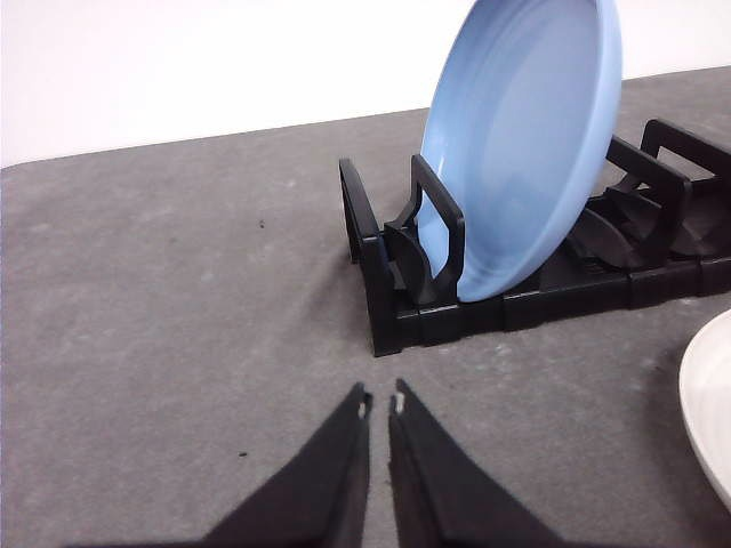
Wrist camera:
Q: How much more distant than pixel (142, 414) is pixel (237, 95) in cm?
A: 38.4 centimetres
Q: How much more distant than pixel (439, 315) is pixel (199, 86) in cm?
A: 35.2 centimetres
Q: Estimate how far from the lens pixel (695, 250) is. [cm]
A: 32.0 centimetres
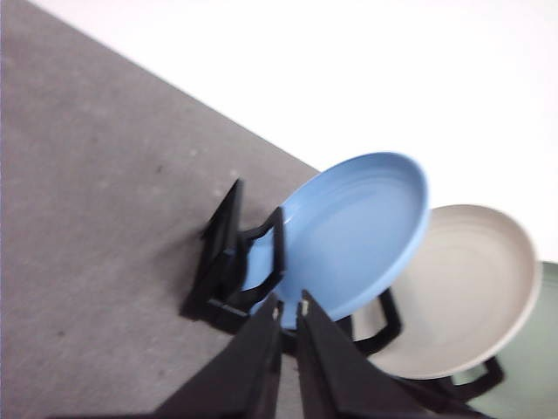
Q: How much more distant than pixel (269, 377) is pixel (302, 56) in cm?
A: 59.3 centimetres
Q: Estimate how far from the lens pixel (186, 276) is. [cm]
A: 37.0 centimetres
